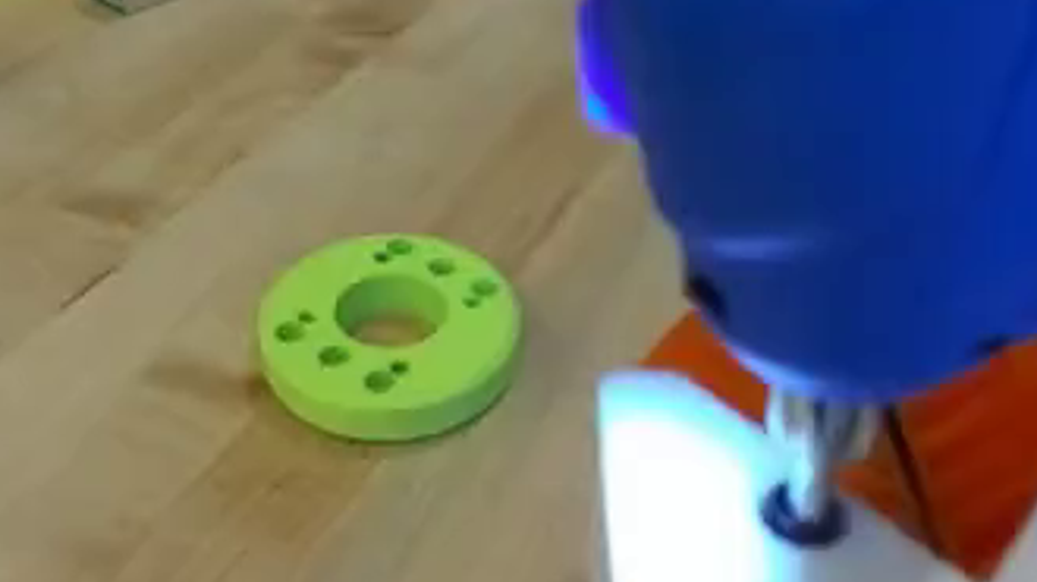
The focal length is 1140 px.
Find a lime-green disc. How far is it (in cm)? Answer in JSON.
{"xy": [391, 313], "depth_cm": 41.2}
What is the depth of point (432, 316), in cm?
40.8
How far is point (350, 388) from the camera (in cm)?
36.2
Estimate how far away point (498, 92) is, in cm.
54.8
